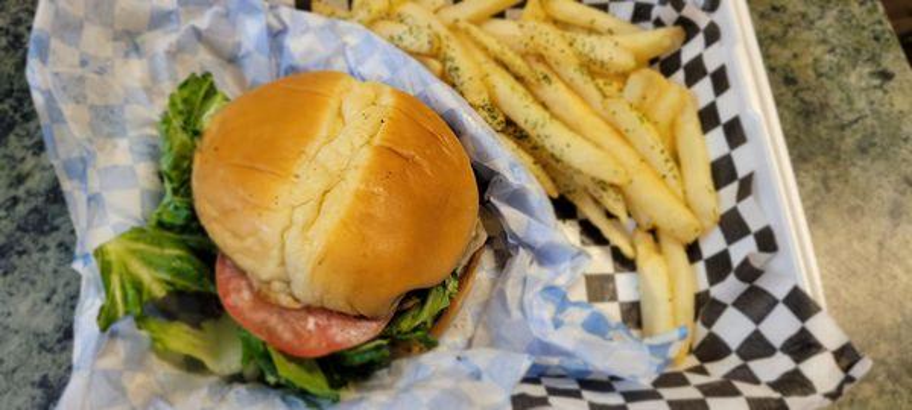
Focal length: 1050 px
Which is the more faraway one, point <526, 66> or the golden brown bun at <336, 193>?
point <526, 66>

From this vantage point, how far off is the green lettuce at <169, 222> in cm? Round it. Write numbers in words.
forty-one centimetres

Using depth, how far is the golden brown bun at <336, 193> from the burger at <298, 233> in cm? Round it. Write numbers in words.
two centimetres

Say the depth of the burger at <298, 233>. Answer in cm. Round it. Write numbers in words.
thirty-seven centimetres

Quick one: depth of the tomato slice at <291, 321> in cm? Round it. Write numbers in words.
thirty-nine centimetres

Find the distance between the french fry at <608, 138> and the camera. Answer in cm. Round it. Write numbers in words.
forty-six centimetres

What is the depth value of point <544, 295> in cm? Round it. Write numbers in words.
forty-six centimetres

